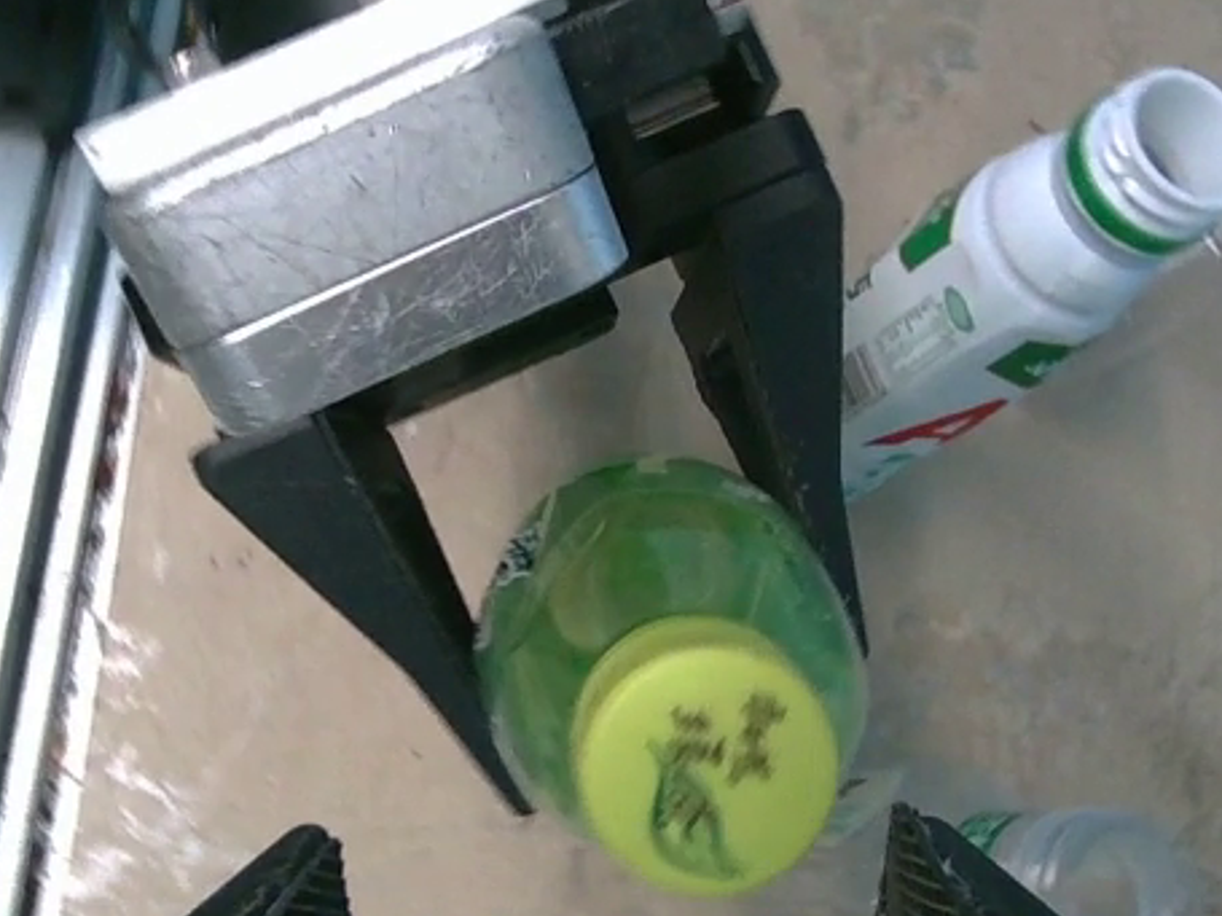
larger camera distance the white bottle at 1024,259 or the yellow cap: The white bottle.
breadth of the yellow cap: 0.029 m.
